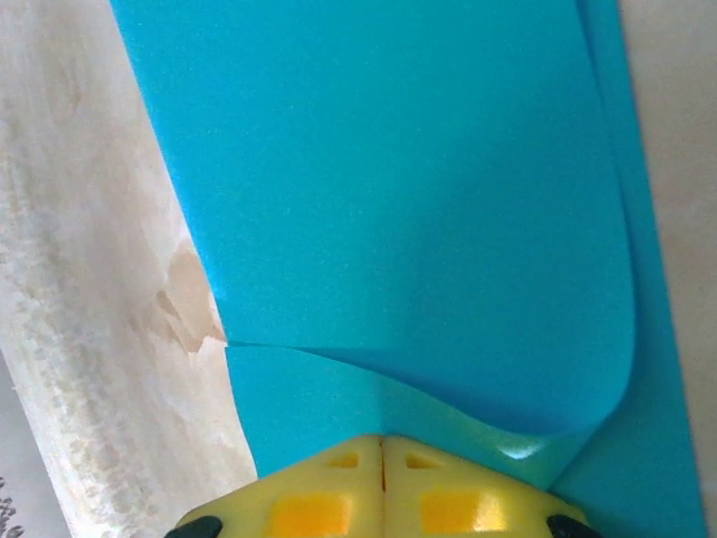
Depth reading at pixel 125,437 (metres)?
0.245 meters
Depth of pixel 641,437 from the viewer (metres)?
0.056 meters
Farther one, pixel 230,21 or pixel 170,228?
pixel 170,228
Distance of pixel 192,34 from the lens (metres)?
0.094 meters
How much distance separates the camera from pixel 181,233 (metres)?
0.133 meters
